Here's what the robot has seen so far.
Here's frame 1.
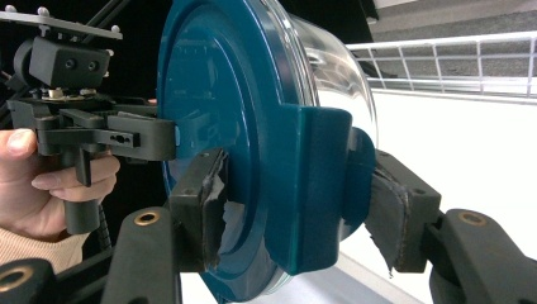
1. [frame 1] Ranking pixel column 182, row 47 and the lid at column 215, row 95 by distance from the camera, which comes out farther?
pixel column 182, row 47
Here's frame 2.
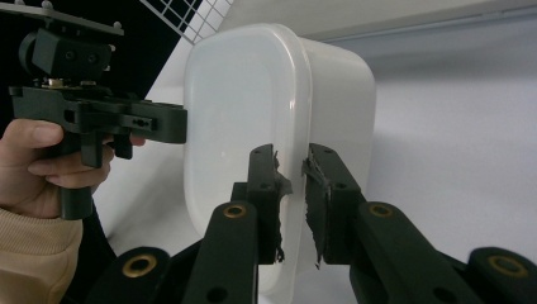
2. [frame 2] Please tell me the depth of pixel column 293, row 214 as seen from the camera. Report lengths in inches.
4.0
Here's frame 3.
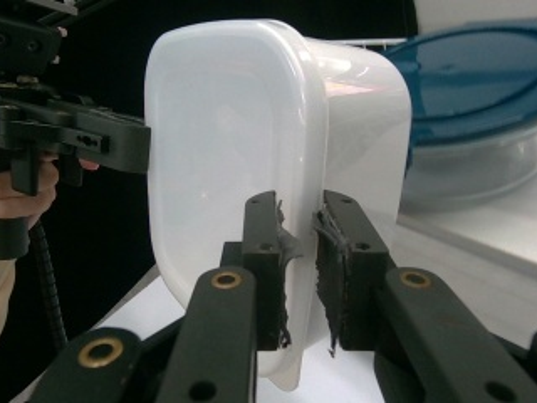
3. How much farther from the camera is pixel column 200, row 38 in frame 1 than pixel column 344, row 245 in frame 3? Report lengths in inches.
1.5
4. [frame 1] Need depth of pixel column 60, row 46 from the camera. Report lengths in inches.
7.0
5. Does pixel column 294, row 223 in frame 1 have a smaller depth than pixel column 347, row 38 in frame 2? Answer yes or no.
Yes
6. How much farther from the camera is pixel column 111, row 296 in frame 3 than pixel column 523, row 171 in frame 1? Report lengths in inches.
31.1
